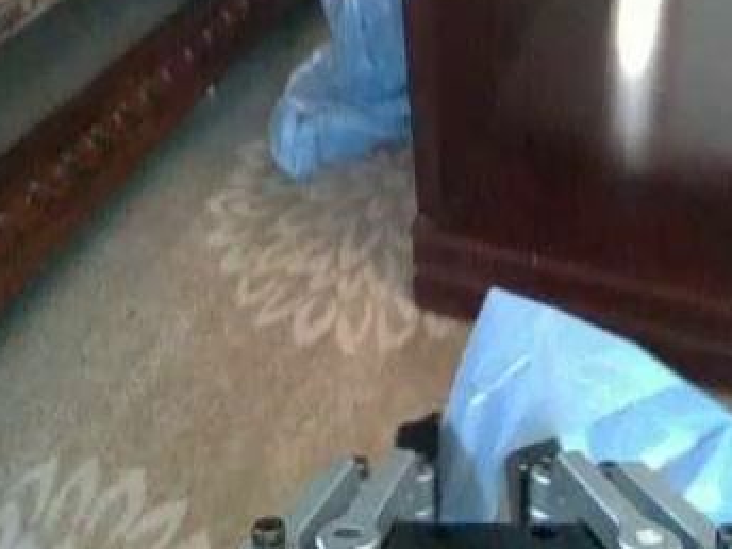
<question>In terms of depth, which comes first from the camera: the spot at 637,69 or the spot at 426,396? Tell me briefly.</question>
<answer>Should be the spot at 426,396.</answer>
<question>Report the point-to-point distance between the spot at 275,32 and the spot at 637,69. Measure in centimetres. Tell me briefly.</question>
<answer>They're about 58.2cm apart.</answer>
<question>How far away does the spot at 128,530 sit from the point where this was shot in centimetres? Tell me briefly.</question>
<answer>Close to 59.3cm.</answer>
